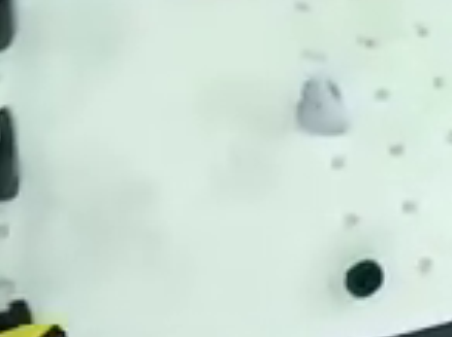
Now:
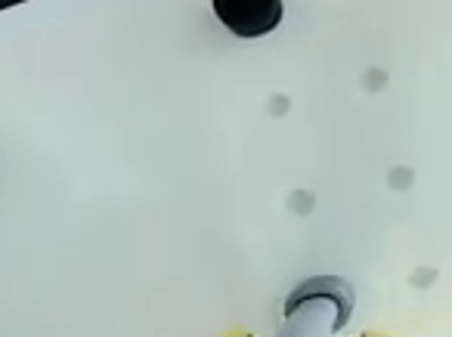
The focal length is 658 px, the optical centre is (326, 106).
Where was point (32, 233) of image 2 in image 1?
[146, 78]
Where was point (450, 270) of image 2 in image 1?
[396, 92]
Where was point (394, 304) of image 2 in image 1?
[364, 110]
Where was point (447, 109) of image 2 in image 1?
[394, 11]
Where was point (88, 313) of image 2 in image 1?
[178, 122]
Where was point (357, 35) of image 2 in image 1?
out of view
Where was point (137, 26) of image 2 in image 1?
out of view
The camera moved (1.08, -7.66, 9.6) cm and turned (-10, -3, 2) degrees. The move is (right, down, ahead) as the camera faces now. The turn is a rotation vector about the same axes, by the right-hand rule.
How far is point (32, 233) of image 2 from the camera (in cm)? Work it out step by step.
Match in image 1: (146, 78)
Lens distortion: too large to triangulate
Depth by eye ≈ 13.3 cm
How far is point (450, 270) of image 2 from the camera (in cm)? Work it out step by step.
Match in image 1: (396, 92)
Lens distortion: too large to triangulate
Depth by eye ≈ 12.3 cm
